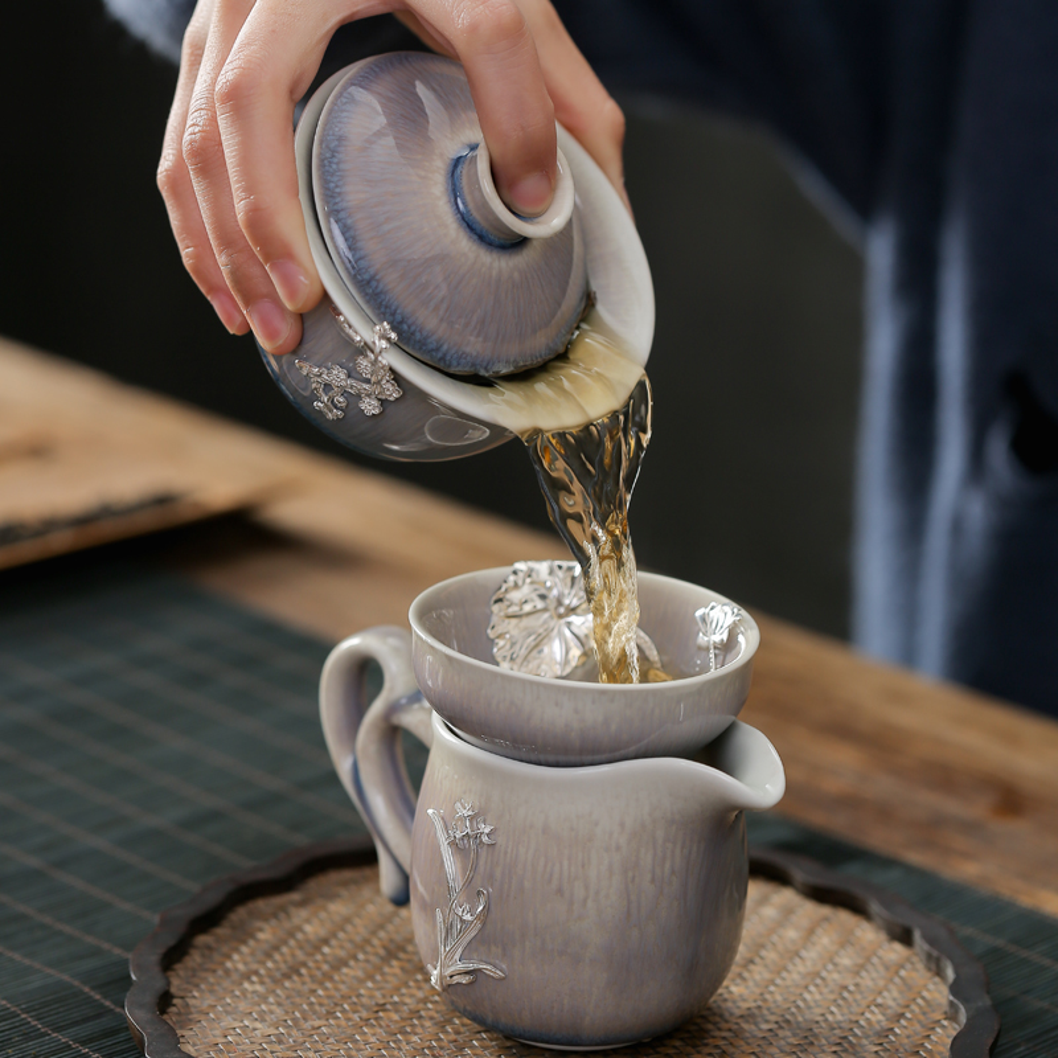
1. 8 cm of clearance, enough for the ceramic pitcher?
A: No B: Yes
A
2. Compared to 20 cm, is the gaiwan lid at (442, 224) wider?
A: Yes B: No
B
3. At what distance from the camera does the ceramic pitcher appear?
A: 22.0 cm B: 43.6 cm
B
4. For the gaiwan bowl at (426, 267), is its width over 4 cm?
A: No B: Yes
B
